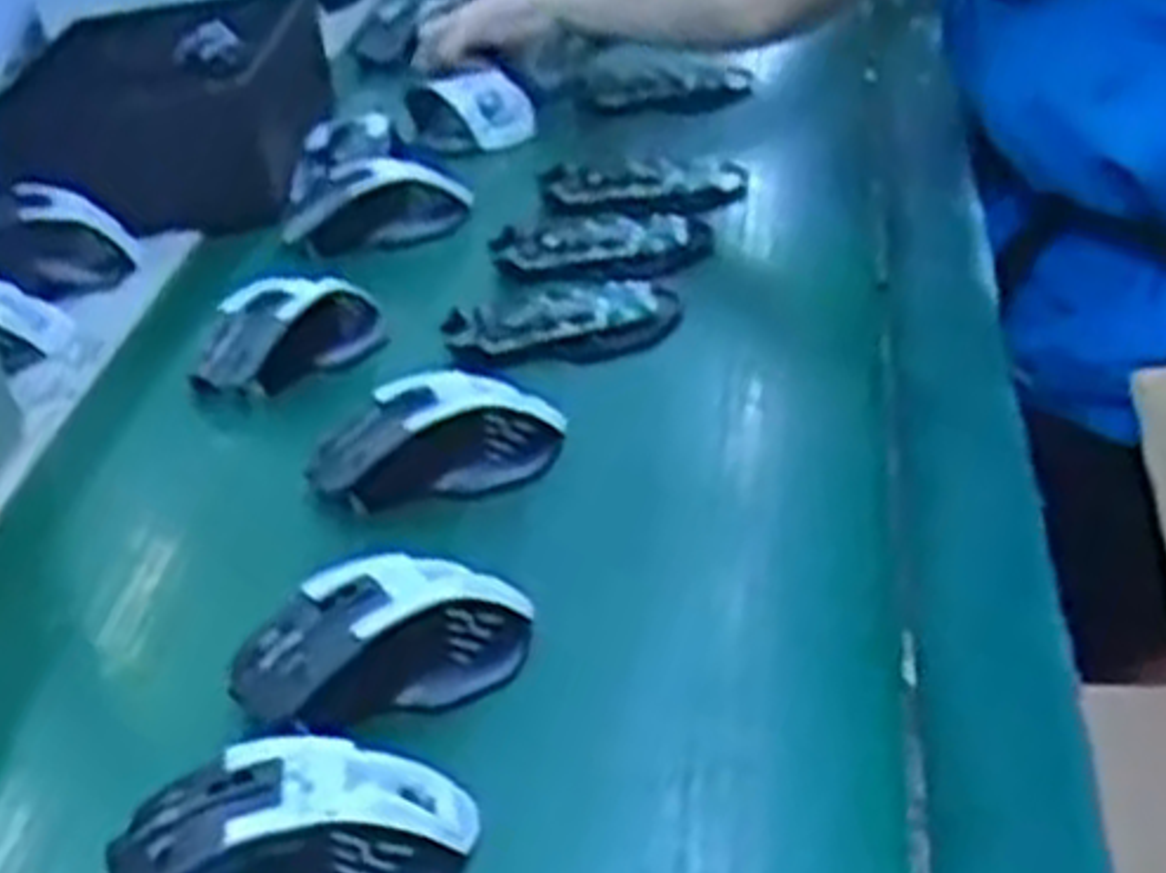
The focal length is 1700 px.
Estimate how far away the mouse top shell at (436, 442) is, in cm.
74.5
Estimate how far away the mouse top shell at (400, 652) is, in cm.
62.6
